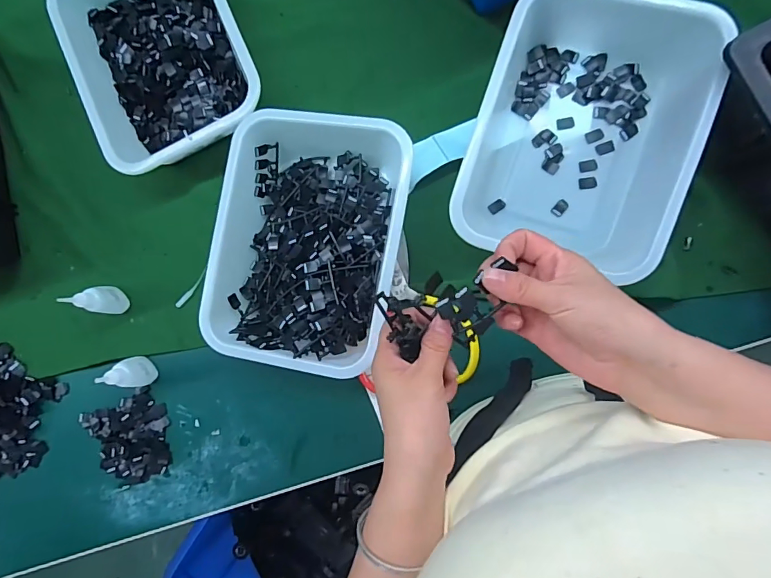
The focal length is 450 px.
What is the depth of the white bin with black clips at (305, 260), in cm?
46.6
